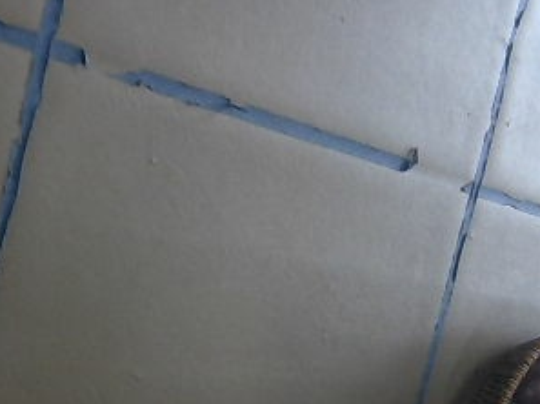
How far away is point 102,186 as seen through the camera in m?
0.44

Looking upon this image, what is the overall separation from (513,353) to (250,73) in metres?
0.38

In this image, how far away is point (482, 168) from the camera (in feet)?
2.25

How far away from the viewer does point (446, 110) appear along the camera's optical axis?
2.103 ft

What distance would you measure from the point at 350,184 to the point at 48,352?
0.24m

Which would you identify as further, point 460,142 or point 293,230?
point 460,142

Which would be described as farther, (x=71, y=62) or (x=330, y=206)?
(x=330, y=206)

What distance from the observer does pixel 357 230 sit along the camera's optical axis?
0.59 metres

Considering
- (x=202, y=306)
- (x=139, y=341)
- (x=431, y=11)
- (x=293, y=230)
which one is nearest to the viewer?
(x=139, y=341)

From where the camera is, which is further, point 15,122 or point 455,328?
point 455,328

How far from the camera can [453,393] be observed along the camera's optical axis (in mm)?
710

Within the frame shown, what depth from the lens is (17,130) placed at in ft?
1.31

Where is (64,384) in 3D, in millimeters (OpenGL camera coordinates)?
(-110, -98, -440)

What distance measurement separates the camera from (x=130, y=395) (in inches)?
18.61

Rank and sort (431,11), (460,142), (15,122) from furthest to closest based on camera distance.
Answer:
1. (460,142)
2. (431,11)
3. (15,122)

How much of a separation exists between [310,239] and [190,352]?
11.4 centimetres

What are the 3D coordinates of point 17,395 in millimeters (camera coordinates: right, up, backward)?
(-130, -100, -420)

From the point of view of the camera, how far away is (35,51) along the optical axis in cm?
40.0

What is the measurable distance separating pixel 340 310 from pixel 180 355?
0.14 m

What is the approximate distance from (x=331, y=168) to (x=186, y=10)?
156 mm

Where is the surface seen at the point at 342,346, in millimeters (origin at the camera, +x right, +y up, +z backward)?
(51, -102, -600)

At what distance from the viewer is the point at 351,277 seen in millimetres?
595

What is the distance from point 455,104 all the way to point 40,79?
1.133ft
